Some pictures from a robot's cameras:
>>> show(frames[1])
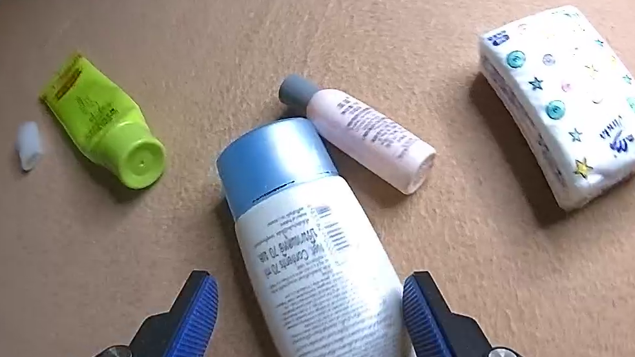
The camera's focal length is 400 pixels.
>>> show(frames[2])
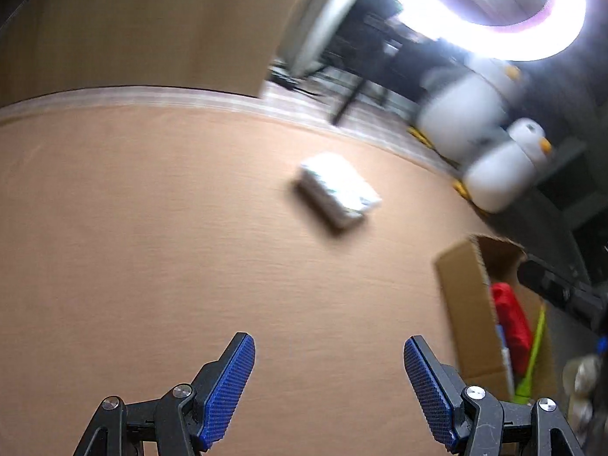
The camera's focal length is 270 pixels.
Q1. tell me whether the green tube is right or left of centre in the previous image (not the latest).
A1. left

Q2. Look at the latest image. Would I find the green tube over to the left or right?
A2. right

